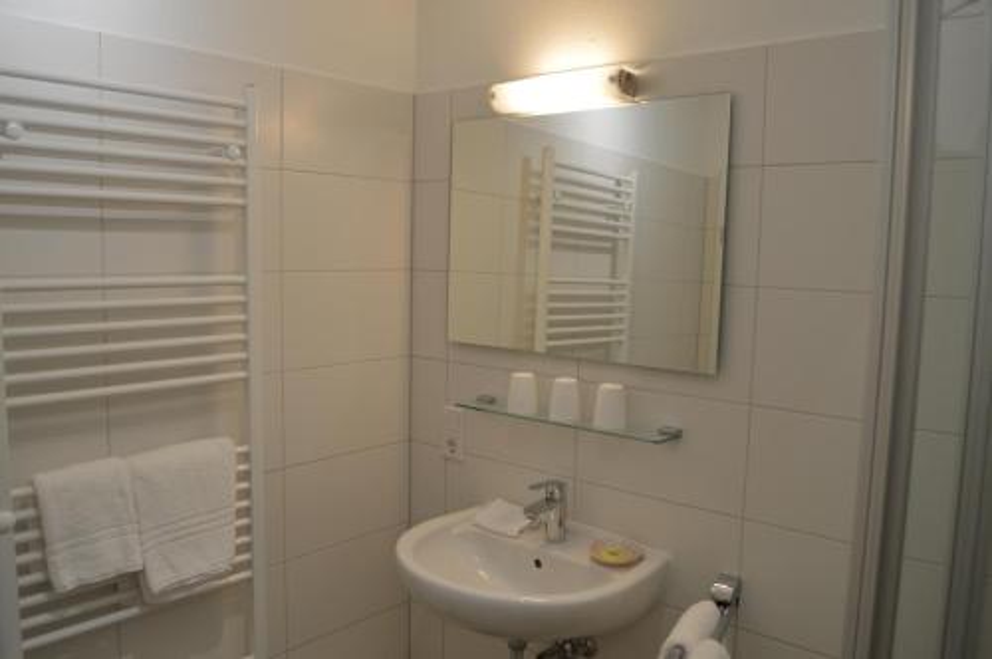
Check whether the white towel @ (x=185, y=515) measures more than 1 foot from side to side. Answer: no
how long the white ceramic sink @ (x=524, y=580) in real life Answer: about 1.8 feet
